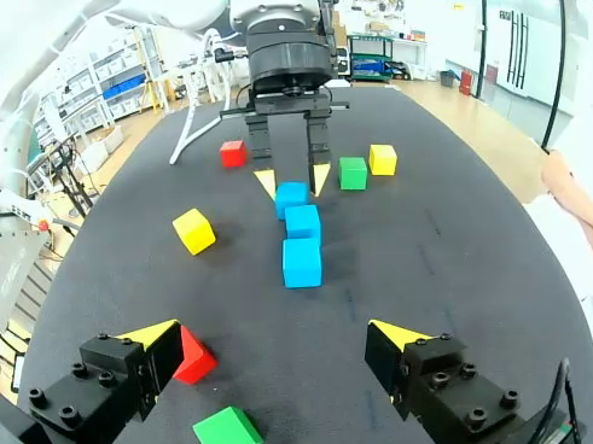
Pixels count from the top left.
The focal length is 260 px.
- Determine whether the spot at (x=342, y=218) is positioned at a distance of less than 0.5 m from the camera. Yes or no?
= Yes.
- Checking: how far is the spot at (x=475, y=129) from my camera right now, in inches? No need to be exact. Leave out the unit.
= 87
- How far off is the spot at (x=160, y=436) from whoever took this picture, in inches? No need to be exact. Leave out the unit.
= 5
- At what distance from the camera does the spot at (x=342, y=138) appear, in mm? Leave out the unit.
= 406
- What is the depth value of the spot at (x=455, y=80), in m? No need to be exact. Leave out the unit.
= 3.54
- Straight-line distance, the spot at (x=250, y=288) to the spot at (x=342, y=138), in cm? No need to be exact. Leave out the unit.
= 30
